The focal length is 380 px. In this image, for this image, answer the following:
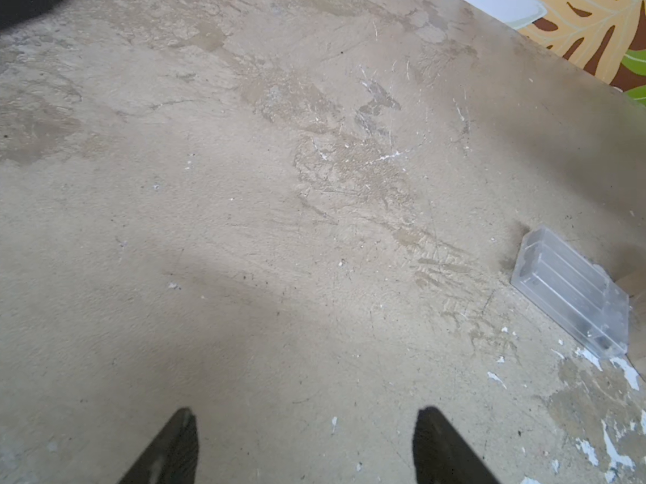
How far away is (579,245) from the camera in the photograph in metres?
0.322

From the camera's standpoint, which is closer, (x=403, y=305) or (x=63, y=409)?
(x=63, y=409)

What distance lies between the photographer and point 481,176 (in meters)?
0.312

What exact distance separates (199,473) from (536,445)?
0.587ft

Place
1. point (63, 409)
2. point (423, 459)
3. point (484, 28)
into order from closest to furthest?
1. point (423, 459)
2. point (63, 409)
3. point (484, 28)

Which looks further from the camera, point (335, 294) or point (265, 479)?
point (335, 294)

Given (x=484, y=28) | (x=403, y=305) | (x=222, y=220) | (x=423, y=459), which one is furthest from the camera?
(x=484, y=28)

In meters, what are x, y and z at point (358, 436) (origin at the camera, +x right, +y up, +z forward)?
(0.016, -0.084, 0.185)

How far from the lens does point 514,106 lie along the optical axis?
0.386m

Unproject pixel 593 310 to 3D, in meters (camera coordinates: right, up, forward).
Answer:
(0.177, -0.041, 0.262)

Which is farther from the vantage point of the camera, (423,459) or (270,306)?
(270,306)

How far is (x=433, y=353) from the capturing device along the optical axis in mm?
221

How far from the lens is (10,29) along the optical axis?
0.203 metres

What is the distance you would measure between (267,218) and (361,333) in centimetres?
7.9

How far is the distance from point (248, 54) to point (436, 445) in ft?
0.865

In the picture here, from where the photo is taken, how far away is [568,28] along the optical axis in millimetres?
485

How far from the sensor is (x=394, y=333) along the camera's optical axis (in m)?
0.216

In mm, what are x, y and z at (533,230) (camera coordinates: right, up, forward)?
(165, 9, 307)

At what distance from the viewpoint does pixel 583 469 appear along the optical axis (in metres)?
0.227

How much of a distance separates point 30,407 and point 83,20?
21.1cm

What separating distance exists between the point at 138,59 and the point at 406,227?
0.200 m

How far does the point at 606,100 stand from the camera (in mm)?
482

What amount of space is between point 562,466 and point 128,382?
0.747ft
